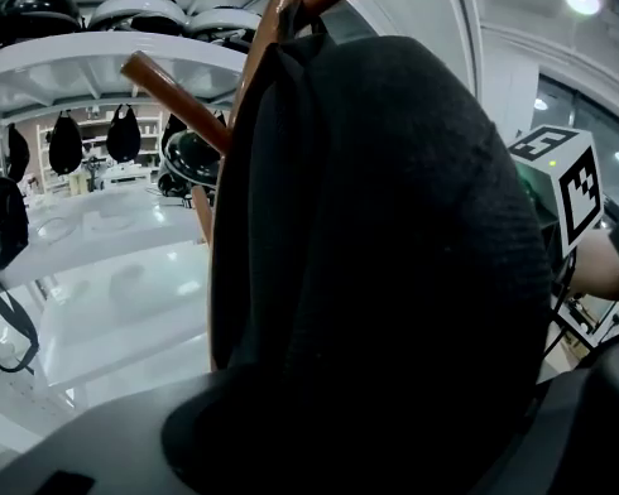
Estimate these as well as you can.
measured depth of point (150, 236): 38.8 cm.
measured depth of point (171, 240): 42.3 cm.
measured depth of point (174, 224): 43.4 cm.
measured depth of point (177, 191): 54.2 cm.
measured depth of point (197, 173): 52.1 cm.
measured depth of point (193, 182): 51.3 cm.
